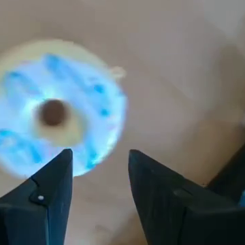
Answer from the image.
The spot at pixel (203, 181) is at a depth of 19.5 cm.
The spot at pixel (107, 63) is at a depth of 13.7 cm.
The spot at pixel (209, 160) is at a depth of 18.9 cm.
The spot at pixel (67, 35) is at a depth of 12.4 cm.
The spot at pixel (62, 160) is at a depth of 8.3 cm.
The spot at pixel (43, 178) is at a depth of 6.7 cm.
